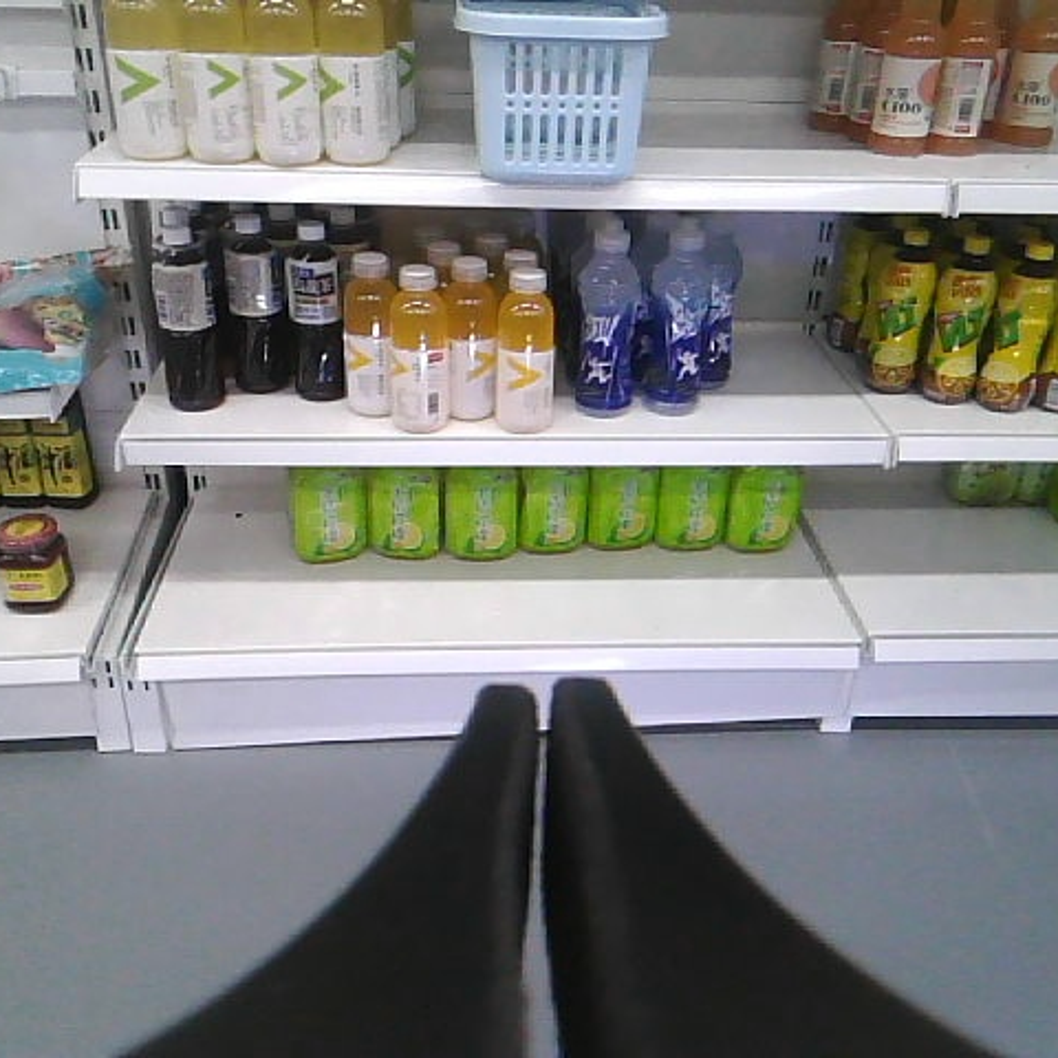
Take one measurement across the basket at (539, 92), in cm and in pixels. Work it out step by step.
Actual size ≈ 16.6 cm
Edges: (472, 92), (646, 92)
Apparent size = 646 − 472 = 174 px
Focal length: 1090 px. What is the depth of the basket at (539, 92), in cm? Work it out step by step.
Depth = focal length × actual size ÷ apparent size = 1090 × 16.6 ÷ 174 = 104.0 cm
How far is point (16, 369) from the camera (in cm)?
114.8
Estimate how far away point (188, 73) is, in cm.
104.1
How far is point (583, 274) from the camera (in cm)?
124.3
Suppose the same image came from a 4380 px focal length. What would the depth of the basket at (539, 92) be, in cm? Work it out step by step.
Depth = focal length × actual size ÷ apparent size = 4380 × 16.6 ÷ 174 = 417.9 cm
